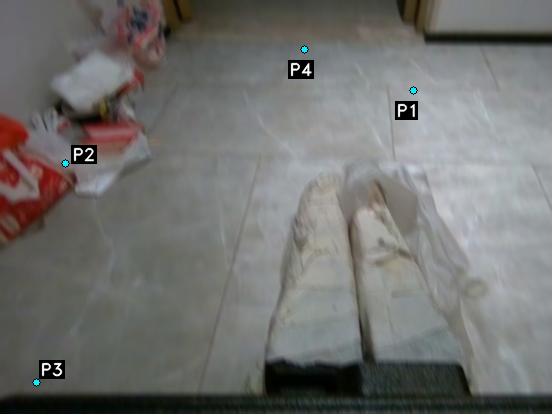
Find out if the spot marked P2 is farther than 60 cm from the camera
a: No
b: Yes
b
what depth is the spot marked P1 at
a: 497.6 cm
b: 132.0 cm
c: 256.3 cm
b
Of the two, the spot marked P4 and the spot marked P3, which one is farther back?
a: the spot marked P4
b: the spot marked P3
a
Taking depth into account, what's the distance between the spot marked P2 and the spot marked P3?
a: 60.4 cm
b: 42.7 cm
a
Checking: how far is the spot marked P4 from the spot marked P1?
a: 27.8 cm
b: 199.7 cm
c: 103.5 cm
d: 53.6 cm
d
